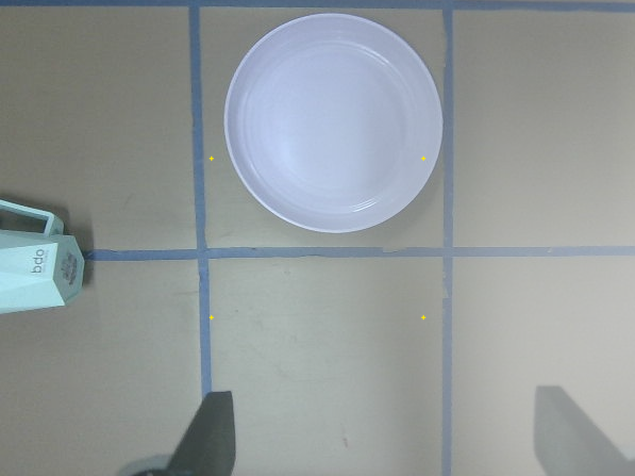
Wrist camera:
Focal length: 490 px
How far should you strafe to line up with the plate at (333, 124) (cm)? 2.5 cm to the left
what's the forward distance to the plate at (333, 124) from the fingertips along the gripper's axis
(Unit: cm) 33.0 cm
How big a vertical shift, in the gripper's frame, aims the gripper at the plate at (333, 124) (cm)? 11.6 cm up
